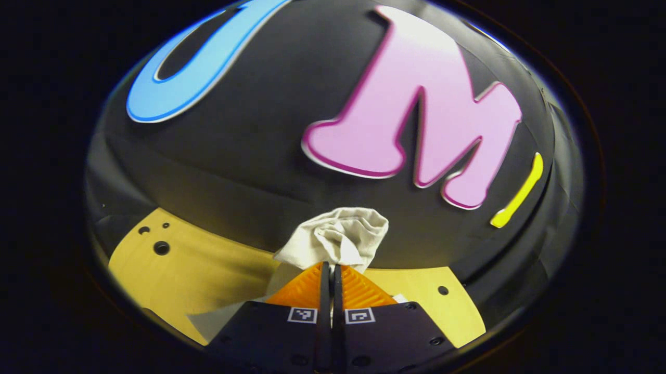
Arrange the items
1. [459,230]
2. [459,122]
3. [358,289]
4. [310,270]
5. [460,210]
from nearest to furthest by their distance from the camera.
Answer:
1. [358,289]
2. [310,270]
3. [459,122]
4. [460,210]
5. [459,230]

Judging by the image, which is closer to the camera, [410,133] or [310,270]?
[310,270]

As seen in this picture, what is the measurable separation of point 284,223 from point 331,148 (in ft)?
0.49

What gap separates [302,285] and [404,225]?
21.5cm

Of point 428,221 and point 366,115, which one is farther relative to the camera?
point 428,221

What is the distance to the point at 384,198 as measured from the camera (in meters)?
0.21

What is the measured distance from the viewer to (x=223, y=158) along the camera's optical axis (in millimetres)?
156

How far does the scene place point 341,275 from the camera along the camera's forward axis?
11.0 cm

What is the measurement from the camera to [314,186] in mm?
189

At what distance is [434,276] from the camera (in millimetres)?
414

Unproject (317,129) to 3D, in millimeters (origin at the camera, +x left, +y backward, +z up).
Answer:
(13, -142, 63)

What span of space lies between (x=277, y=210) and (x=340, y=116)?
158 mm

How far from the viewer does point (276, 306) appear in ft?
0.20

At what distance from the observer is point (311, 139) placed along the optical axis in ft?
0.49

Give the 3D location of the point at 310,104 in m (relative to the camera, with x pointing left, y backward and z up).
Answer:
(0.019, -0.130, 0.087)

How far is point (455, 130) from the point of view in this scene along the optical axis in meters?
0.15

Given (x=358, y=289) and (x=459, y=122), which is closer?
(x=358, y=289)

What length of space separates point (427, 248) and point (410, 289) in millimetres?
152

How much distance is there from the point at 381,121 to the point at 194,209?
332 mm

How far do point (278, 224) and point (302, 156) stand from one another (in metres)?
0.14

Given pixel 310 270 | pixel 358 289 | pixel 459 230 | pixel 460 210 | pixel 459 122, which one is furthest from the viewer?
pixel 459 230

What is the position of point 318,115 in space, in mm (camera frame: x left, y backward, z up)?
(12, -137, 78)

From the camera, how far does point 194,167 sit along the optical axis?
161 mm
